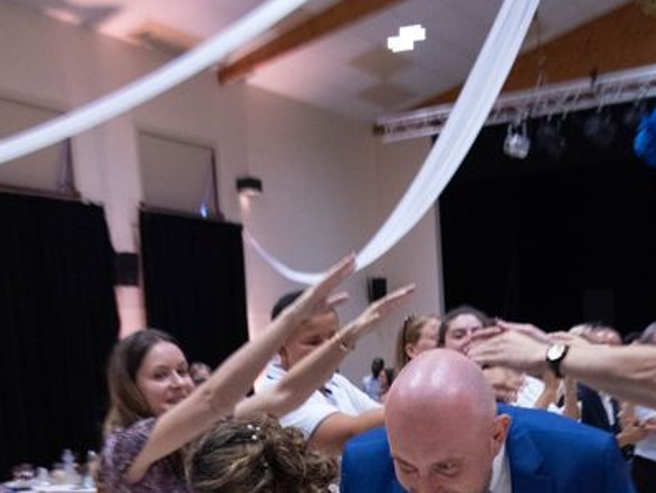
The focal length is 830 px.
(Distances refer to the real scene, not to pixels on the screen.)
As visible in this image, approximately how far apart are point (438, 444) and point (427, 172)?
244 cm

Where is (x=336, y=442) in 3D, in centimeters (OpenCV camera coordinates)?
(2, 53, 222)

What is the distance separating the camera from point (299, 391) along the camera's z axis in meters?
2.08

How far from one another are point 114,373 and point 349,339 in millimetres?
601

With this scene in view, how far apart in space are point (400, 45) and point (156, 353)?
8497 mm

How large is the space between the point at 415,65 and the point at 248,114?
2271mm

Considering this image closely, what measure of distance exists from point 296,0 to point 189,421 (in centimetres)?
187

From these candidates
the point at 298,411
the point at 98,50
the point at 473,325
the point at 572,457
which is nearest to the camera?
the point at 572,457

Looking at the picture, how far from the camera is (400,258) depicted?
12348mm

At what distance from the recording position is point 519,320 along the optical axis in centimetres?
1211

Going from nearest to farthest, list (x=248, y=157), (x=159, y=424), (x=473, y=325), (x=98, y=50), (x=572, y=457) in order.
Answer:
(x=572, y=457)
(x=159, y=424)
(x=473, y=325)
(x=98, y=50)
(x=248, y=157)

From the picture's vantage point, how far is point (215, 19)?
918cm

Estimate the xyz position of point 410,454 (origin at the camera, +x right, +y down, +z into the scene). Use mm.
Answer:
(127, 319, 1255)

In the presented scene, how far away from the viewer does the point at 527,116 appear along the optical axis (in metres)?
10.00

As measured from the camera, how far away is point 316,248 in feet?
38.7

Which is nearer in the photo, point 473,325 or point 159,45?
point 473,325

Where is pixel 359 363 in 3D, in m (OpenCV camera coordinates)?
(0.44, 1.63, 11.53)

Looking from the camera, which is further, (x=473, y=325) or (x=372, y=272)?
(x=372, y=272)

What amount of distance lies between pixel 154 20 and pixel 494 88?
6376mm

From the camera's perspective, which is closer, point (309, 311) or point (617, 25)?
point (309, 311)

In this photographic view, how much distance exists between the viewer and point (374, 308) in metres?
2.33

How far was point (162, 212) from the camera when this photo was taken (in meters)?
9.49

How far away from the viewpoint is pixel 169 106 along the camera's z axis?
9.85 metres
